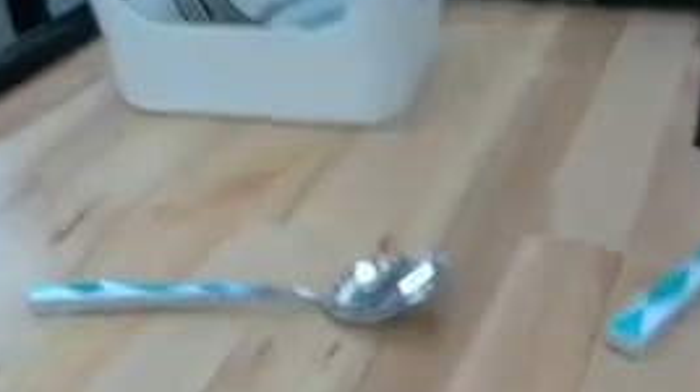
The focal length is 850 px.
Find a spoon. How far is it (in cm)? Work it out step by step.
Pixel: (385, 286)
Edges: (32, 290), (437, 290)
Size in pixels = 437 - 32 = 405 px
Physical size ~ 17.5 cm
Distance from the camera = focal length * physical size / size in pixels = 850 * 17.5 / 405 = 36.7 cm
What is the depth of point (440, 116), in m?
0.48
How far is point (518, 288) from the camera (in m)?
0.36
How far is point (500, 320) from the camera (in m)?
0.34
